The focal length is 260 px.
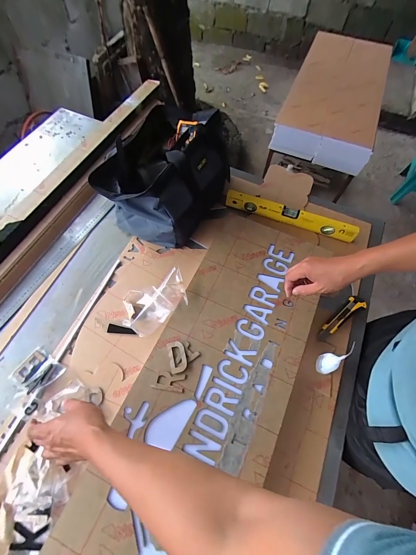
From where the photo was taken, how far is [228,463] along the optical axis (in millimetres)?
482

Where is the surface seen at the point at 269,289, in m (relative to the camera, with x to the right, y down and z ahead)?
(0.154, 0.030, 0.644)

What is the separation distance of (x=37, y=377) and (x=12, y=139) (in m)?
1.635

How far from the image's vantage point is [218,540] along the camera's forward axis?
0.720 ft

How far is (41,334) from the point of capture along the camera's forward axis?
0.622 m

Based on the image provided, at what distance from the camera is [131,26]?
4.021 ft

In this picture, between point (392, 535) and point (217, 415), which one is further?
point (217, 415)

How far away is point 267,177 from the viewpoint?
0.850m

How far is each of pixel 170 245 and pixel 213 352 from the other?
32.1cm

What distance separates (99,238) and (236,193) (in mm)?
419

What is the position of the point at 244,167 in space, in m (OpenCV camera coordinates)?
(0.274, -0.822, 1.922)

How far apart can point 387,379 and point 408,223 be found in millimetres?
1825

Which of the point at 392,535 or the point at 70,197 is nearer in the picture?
the point at 392,535

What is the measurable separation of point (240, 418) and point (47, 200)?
0.763m

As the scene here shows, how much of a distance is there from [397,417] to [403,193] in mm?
2001

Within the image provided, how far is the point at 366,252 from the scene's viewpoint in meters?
0.465

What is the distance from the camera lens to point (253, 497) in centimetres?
24.5

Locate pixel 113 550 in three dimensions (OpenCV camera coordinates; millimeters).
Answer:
(-156, 452, 427)

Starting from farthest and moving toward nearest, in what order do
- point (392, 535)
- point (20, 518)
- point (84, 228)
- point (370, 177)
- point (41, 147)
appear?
point (370, 177) > point (41, 147) > point (84, 228) > point (20, 518) > point (392, 535)

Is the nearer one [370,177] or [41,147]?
[41,147]

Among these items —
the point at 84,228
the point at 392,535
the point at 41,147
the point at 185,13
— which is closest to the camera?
the point at 392,535

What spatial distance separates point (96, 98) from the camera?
4.868 feet

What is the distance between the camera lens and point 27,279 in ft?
2.219
